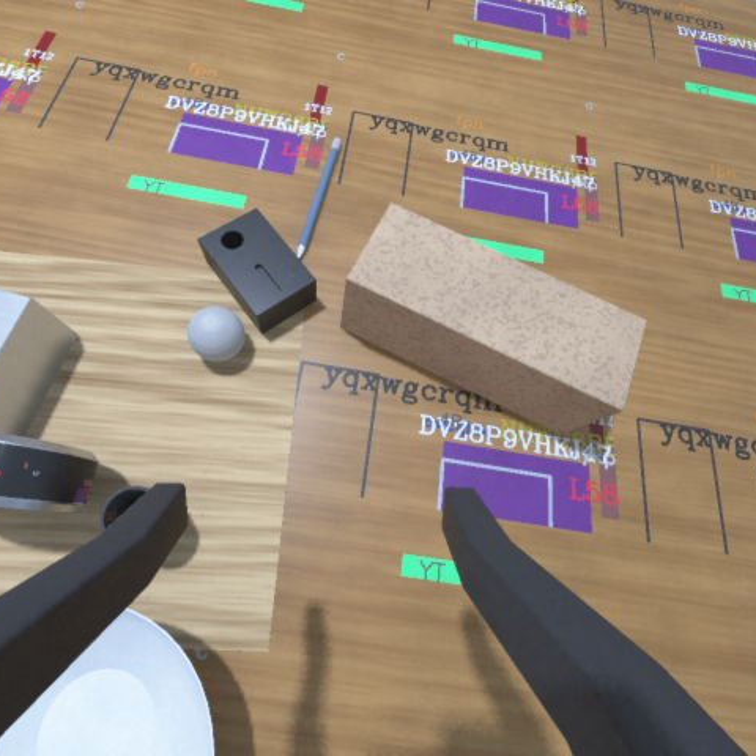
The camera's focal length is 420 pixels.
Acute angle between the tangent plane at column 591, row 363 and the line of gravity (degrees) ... 90°
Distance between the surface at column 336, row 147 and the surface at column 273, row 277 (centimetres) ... 16.7 centimeters
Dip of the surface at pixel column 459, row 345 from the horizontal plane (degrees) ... 90°
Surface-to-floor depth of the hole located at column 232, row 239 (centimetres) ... 2.0 centimeters
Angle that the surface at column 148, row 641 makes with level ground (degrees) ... 49°
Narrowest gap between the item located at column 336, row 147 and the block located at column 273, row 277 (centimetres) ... 0.7 centimeters
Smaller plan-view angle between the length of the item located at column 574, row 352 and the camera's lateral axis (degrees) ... 25°
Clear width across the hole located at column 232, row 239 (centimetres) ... 1.7 centimeters
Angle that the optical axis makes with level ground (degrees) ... 69°
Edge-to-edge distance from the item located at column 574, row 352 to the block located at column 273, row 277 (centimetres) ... 2.8 centimeters
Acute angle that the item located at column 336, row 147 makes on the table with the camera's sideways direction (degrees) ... 78°
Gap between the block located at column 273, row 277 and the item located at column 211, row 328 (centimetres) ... 0.9 centimeters
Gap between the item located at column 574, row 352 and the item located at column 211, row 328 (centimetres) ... 7.3 centimeters
